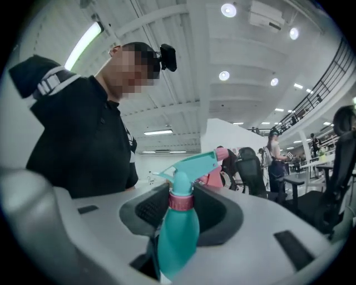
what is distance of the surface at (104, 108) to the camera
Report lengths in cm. About 24.4 cm
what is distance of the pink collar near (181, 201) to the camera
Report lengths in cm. About 7.8 cm
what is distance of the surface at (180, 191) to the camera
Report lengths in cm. About 8.4 cm
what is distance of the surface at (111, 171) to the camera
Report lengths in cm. About 23.8 cm
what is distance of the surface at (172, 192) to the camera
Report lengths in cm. About 8.3 cm
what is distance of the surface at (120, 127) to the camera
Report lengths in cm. About 32.5 cm
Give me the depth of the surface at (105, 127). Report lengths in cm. About 24.0 cm
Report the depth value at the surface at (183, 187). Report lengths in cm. About 8.5 cm
